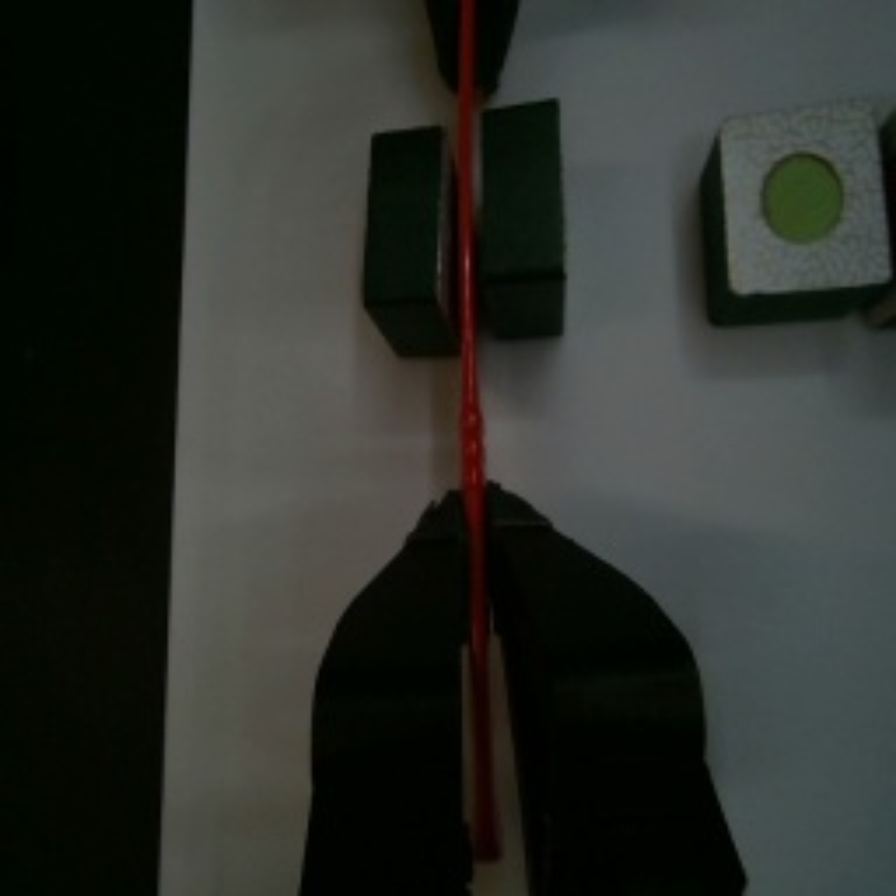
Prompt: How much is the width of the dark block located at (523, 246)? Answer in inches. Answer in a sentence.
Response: For the dark block located at (523, 246), the width is 0.7 in.

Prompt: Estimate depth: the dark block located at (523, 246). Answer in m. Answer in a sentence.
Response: The camera sees the dark block located at (523, 246) at a depth of 0.121 m.

